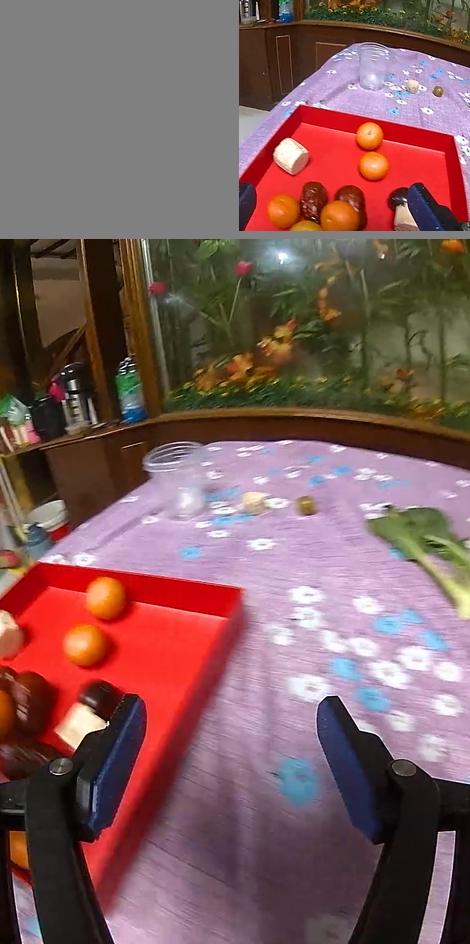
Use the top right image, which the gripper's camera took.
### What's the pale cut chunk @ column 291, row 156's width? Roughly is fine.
Just about 4 cm.

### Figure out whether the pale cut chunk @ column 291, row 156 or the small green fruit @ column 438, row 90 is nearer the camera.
It looks like the pale cut chunk is nearer.

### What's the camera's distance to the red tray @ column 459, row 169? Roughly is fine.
About 21 cm.

